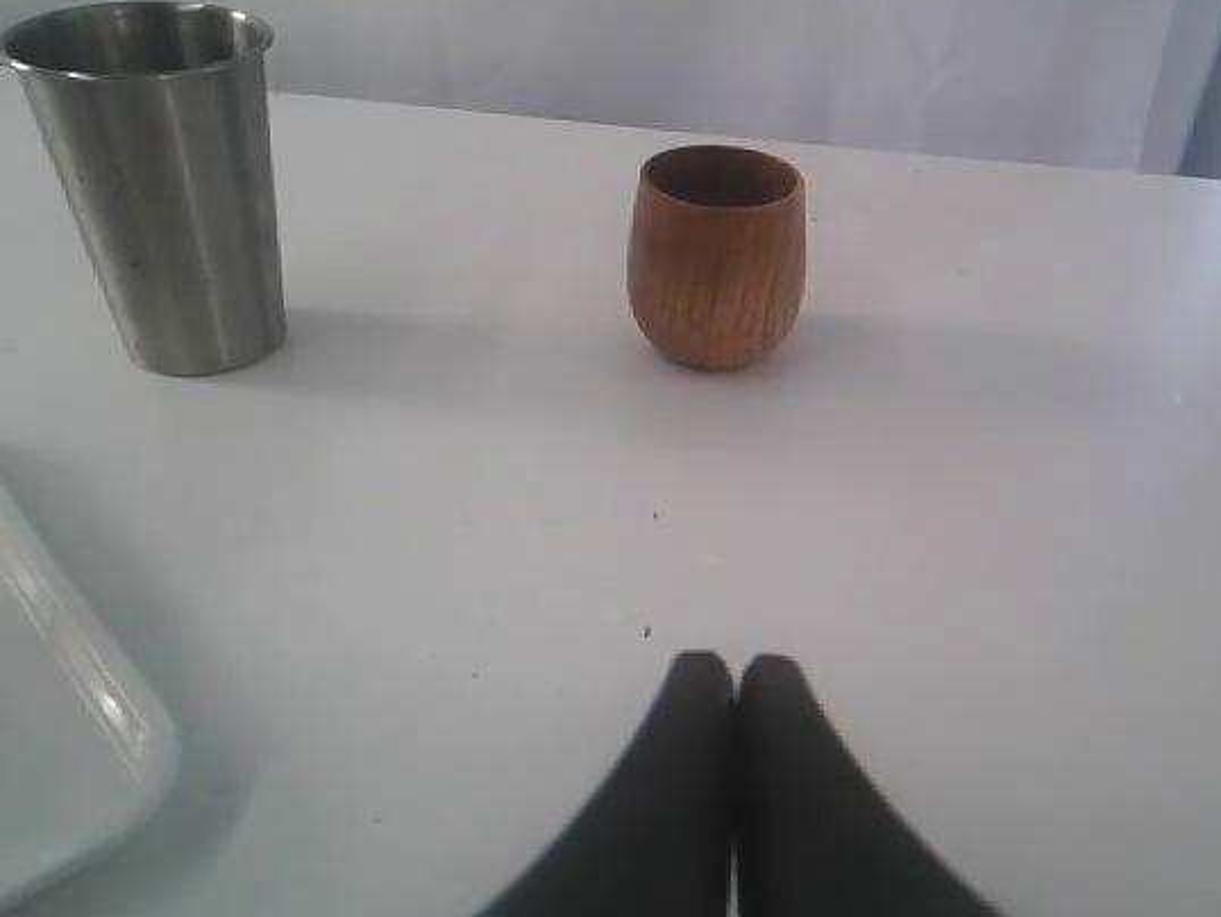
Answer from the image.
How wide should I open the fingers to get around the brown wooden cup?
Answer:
about 7.4 cm
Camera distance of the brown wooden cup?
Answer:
about 43.5 cm
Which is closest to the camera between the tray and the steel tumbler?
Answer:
the tray
